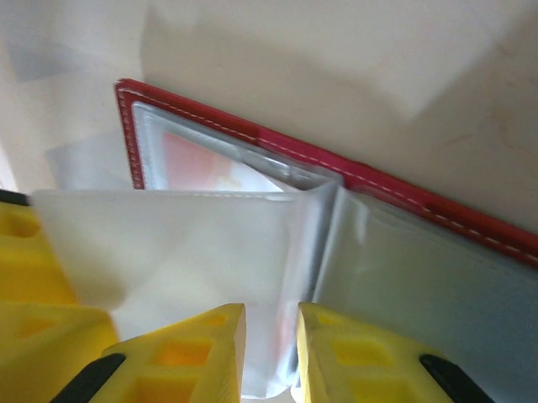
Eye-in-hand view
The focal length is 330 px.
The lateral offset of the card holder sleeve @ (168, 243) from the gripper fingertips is 27 millimetres to the left.
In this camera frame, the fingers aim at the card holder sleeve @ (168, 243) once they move up.
